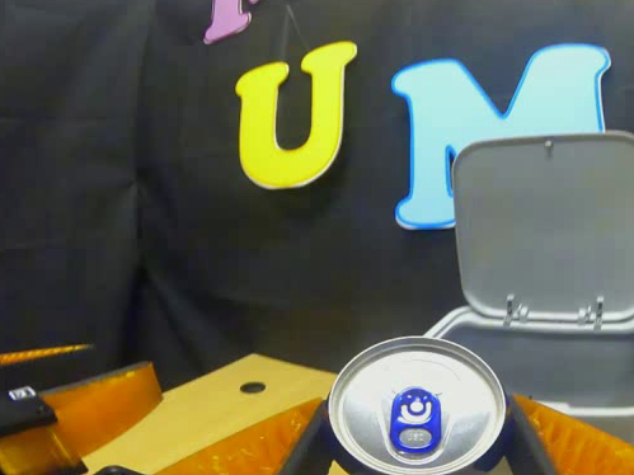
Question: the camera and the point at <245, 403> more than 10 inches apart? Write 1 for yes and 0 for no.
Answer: 1

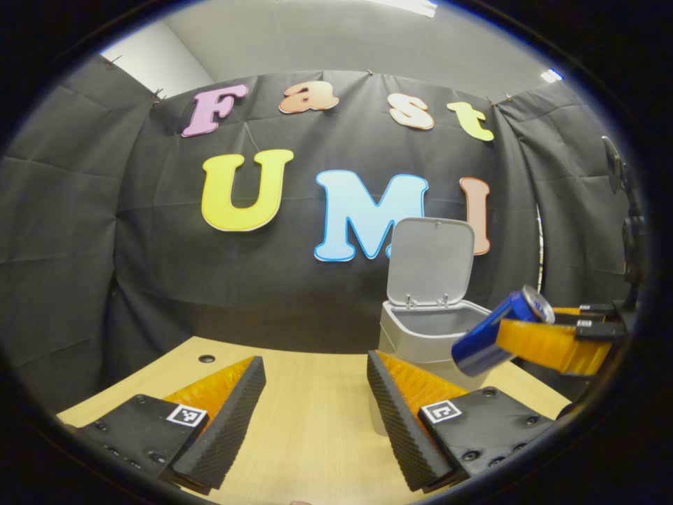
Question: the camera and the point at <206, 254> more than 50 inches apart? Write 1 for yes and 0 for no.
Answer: 0

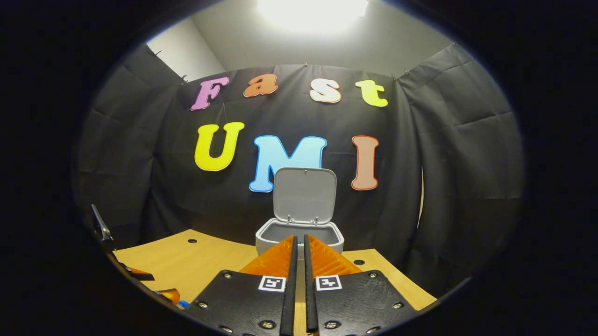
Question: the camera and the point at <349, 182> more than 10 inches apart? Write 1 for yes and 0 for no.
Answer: 1

